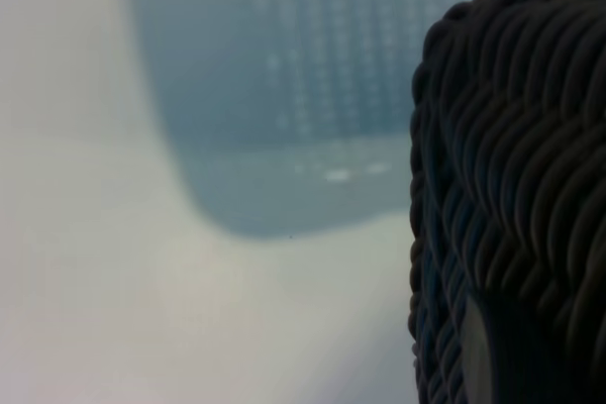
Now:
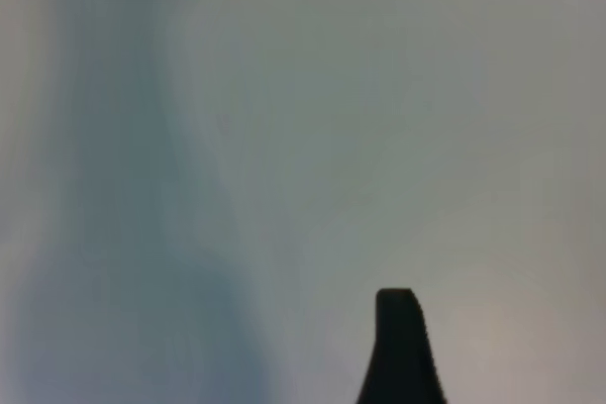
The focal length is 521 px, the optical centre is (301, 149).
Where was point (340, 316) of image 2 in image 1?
out of view
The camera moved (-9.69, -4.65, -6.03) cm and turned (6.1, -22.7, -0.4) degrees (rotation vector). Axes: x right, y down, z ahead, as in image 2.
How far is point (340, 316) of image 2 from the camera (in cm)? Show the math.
Match in image 1: out of view, so can't triangulate
Depth ≈ 25.6 cm
